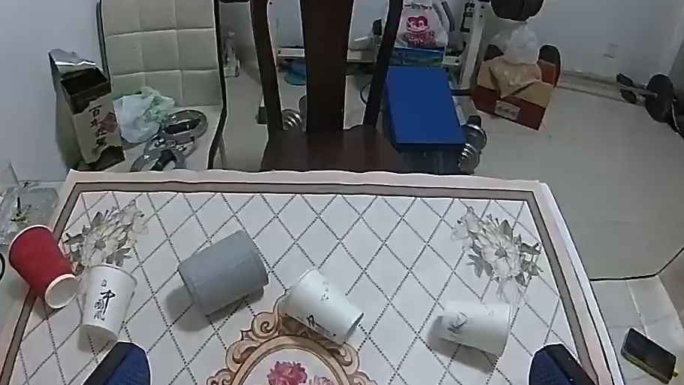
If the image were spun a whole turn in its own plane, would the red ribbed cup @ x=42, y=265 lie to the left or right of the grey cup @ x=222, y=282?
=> Left
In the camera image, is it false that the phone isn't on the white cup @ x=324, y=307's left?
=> No
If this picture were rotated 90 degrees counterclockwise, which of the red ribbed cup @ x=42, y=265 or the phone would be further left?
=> The red ribbed cup
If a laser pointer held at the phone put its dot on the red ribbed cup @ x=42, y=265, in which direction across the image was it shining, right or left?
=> Left
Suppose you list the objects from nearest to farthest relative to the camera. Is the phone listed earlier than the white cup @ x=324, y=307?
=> No
